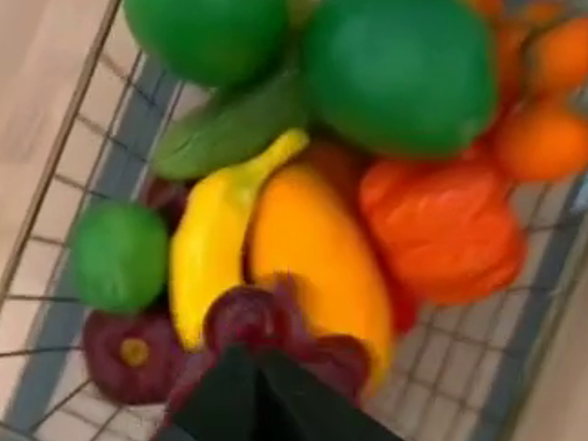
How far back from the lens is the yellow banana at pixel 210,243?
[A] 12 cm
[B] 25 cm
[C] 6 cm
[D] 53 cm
[B]

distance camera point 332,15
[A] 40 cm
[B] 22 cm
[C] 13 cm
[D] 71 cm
[B]

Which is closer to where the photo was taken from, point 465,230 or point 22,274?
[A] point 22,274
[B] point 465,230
[B]

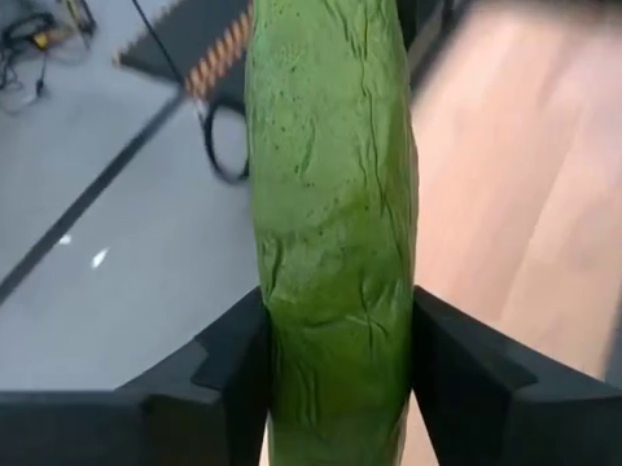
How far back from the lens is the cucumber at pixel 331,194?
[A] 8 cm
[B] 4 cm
[A]

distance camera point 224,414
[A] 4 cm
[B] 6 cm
[B]

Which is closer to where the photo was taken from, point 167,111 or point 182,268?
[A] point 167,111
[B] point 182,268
[B]

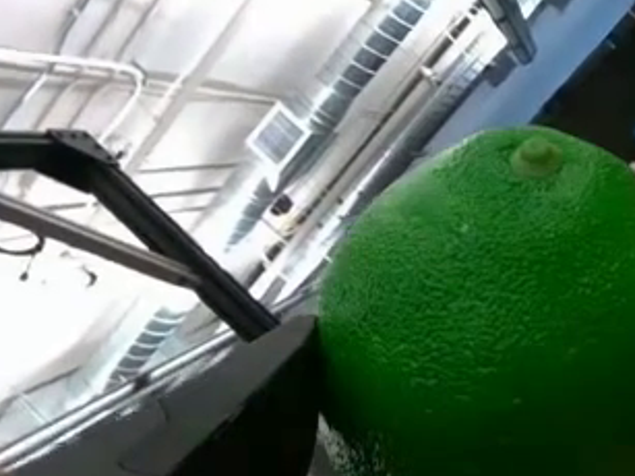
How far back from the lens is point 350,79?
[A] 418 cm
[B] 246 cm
[A]

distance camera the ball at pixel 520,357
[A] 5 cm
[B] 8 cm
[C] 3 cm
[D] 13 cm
[B]

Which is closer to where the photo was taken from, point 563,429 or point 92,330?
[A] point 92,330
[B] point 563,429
[B]

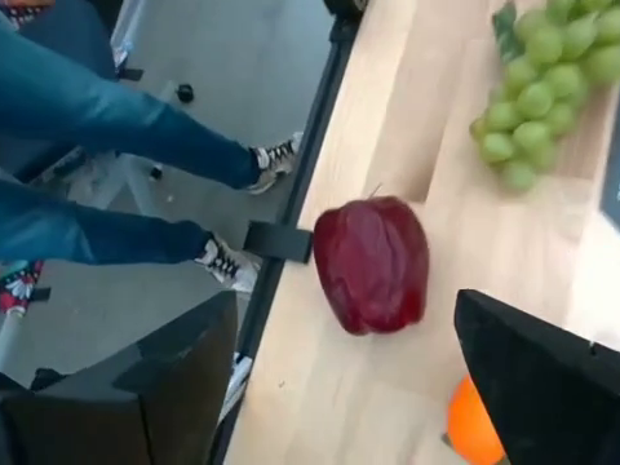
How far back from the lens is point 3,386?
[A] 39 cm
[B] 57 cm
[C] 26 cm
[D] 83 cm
[A]

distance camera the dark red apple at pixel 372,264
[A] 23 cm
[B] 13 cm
[A]

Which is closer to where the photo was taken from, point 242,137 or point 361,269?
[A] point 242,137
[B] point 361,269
[B]

